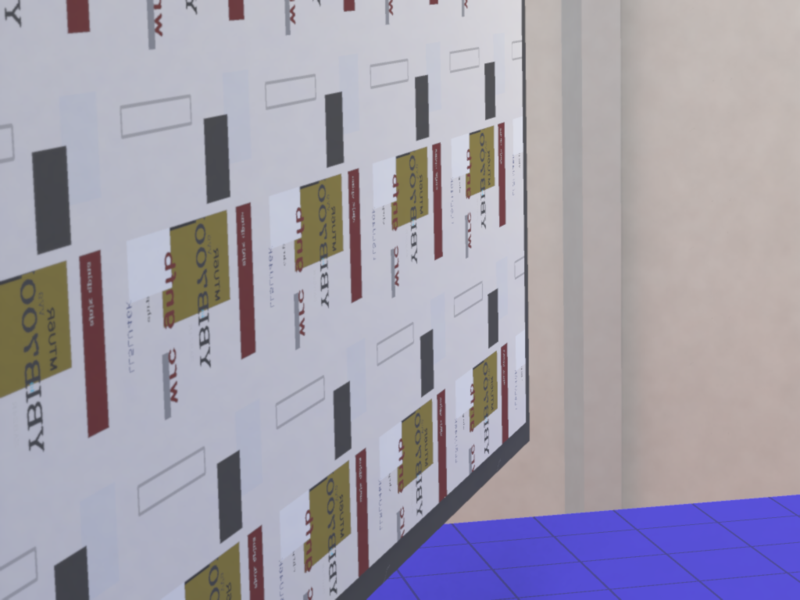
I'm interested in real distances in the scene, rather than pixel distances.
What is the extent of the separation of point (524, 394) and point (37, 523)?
18.24 inches

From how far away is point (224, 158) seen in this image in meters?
0.54

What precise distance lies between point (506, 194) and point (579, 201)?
2.19m

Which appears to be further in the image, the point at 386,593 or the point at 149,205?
the point at 386,593

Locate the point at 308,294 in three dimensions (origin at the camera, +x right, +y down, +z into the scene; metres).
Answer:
(-0.029, -0.002, 0.612)

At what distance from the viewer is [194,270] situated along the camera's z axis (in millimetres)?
527

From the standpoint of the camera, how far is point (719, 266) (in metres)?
3.00

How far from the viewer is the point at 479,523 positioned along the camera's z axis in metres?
1.09

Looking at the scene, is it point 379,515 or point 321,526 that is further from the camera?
point 379,515

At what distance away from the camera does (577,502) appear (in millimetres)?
3114

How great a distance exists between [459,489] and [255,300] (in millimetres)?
243

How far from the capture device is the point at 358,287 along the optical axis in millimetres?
659

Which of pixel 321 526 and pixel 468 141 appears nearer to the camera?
pixel 321 526

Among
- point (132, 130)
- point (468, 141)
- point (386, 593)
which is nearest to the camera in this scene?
point (132, 130)

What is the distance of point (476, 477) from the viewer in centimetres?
81.4

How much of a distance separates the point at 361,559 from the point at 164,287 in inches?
7.60

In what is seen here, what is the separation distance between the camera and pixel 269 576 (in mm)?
587

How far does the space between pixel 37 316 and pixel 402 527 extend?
0.30 metres

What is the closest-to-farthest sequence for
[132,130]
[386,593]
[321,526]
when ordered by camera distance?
1. [132,130]
2. [321,526]
3. [386,593]

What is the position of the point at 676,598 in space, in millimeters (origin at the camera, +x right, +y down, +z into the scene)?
(137, 148, 956)

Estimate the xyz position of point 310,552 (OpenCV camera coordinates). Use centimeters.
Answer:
(-2.9, 8.1, 62.1)

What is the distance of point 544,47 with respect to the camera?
3.07 metres

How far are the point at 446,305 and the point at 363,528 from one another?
0.12 metres
